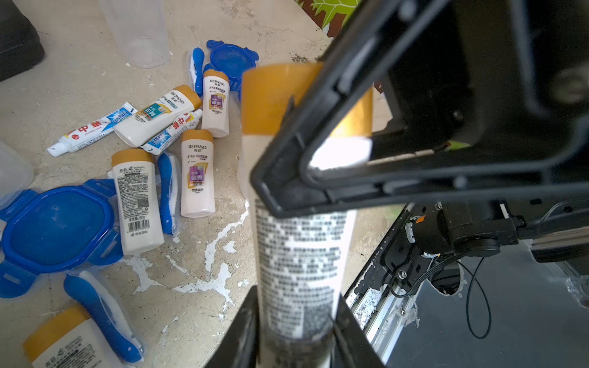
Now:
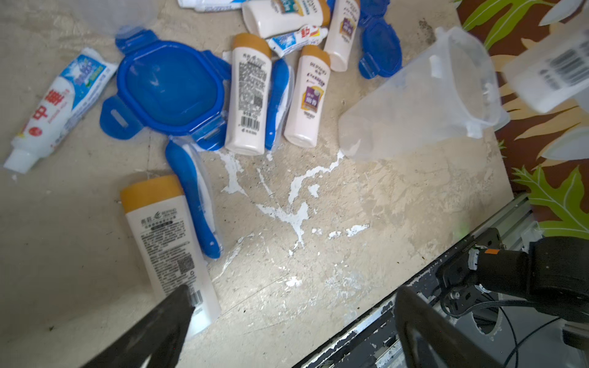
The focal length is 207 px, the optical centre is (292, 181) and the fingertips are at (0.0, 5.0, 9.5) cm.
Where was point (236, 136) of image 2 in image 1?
[127, 242]
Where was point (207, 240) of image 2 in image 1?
[124, 348]
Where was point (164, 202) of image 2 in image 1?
[68, 335]
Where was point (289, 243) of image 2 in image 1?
[217, 308]
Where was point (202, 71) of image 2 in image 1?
[85, 200]
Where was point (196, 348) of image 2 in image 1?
out of view
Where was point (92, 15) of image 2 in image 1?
out of view
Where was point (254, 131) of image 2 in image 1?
[145, 230]
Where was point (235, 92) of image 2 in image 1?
[119, 204]
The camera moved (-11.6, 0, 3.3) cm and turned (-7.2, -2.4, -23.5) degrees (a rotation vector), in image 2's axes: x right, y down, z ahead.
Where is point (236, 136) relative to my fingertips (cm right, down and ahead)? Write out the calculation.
Match in image 1: (127, 242)
Lens distortion: small
Corrected for the turn = (127, 242) rotated by (7.2, 2.4, 23.5) degrees = (137, 148)
Parallax in x = 137 - 236 = -99 px
Pixels from centre = 137 - 292 = -155 px
Depth = (focal length * move right - pixels from centre * move ahead) / parallax = (207 * (-11.6) - (-155) * 3.3) / (-99) = (-2401.2 - (-511.5)) / (-99) = -1889.7 / (-99) = 19.1 cm
Right of the camera ~ -5.2 cm
Down from the camera ~ -4.0 cm
From the fingertips = (right, down, depth) - fingertips = (-5.2, -4.0, 19.1) - (0.0, 5.0, 9.5) = (-5.2, -9.0, 9.6) cm
Between the fingers? no
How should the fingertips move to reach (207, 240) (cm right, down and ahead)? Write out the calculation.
Match in image 1: (124, 348)
Lens distortion: small
Corrected for the turn = (124, 348) rotated by (7.2, 2.4, 23.5) degrees = (106, 236)
Parallax in x = 106 - 207 = -101 px
Pixels from centre = 106 - 292 = -186 px
Depth = (focal length * move right - pixels from centre * move ahead) / parallax = (207 * (-11.6) - (-186) * 3.3) / (-101) = (-2401.2 - (-613.8)) / (-101) = -1787.4 / (-101) = 17.7 cm
Right of the camera ~ -7.3 cm
Down from the camera ~ 4.7 cm
From the fingertips = (right, down, depth) - fingertips = (-7.3, 4.7, 17.7) - (0.0, 5.0, 9.5) = (-7.3, -0.3, 8.2) cm
Between the fingers? no
